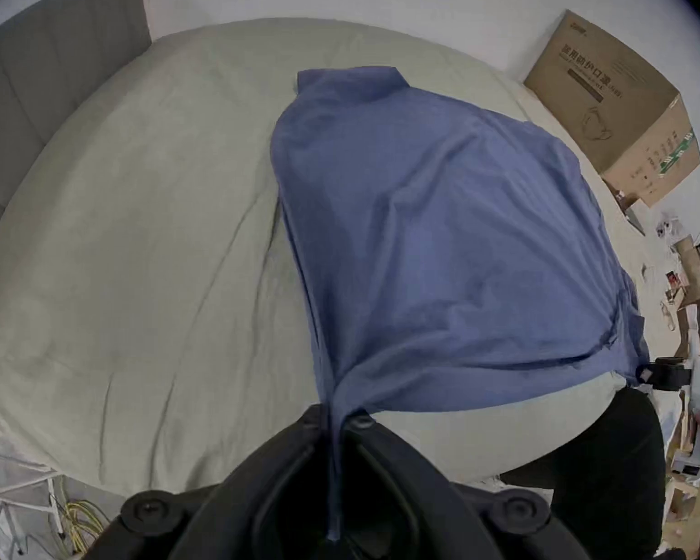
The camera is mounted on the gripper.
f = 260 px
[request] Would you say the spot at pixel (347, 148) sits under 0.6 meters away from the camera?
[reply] Yes
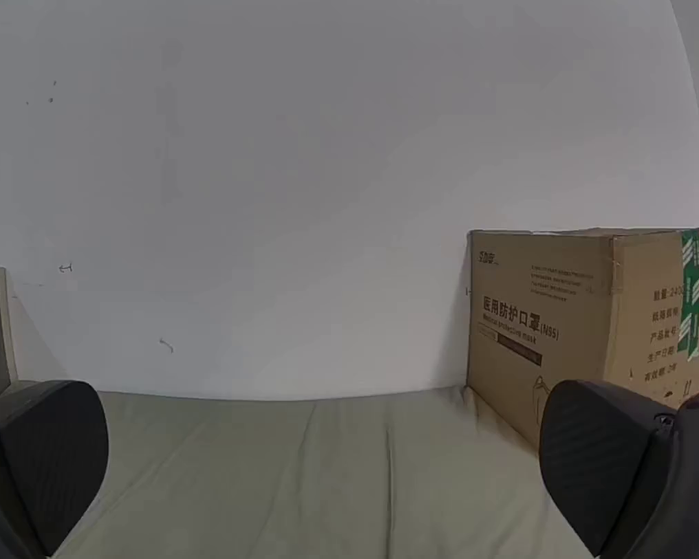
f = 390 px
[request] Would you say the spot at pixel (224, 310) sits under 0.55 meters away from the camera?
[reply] No
